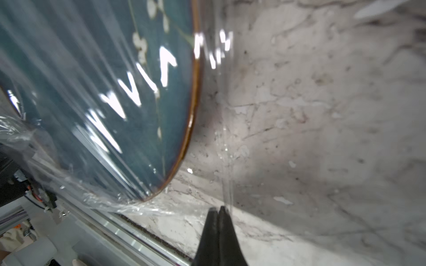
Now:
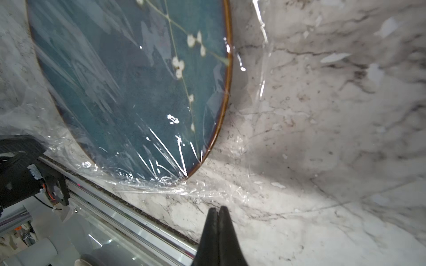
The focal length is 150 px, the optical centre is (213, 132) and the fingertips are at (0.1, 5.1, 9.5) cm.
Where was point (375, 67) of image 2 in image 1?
out of view
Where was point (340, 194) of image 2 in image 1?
[371, 218]
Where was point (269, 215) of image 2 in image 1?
[271, 235]
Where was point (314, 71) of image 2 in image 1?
[343, 34]
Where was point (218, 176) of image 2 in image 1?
[205, 186]
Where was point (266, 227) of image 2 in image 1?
[266, 248]
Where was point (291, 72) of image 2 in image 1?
[304, 38]
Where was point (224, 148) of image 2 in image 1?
[211, 152]
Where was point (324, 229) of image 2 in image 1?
[345, 258]
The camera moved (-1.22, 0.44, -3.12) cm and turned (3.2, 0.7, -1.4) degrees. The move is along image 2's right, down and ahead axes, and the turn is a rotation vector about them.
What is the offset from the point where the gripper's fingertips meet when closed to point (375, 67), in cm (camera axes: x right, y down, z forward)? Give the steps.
Match in image 1: out of view, so can't triangulate
Estimated depth: about 7.7 cm
Right of the camera: about 8.4 cm
Down from the camera: about -3.1 cm
From the fingertips = (right, down, depth) - fingertips = (8.4, -3.1, 7.7) - (0.1, 5.1, 9.5) = (8.3, -8.2, -1.8) cm
Between the fingers? no
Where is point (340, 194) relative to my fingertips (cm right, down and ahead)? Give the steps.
Match in image 1: (371, 218)
Lens distortion: small
Corrected for the turn = (371, 218) rotated by (-3.2, -0.7, 1.4) degrees = (370, 232)
Disparity in y = 232 - 194 = 38 px
Pixels from centre = 232 - 132 = 100 px
Depth = (focal length * move down - pixels from centre * move ahead) / disparity = (150 * 0.44 - 100 * (-3.12)) / 38 = (66 - (-312)) / 38 = 378 / 38 = 9.9 cm
Right of the camera: about 8.4 cm
Down from the camera: about 3.9 cm
From the fingertips = (right, down, depth) - fingertips = (8.4, 3.9, 9.9) - (0.1, 5.1, 9.5) = (8.3, -1.2, 0.4) cm
Between the fingers? no
